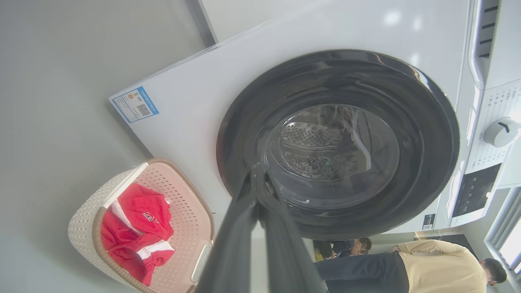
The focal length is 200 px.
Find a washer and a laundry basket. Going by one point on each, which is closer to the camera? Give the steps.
Washer: pixel (335, 97), depth ≈ 34.9 cm
Laundry basket: pixel (156, 174), depth ≈ 48.7 cm
Comparison: 34.9 < 48.7
Closer: washer
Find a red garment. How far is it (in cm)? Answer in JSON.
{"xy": [136, 229], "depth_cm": 43.0}
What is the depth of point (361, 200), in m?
0.468
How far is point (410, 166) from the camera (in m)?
0.391
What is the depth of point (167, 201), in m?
0.555
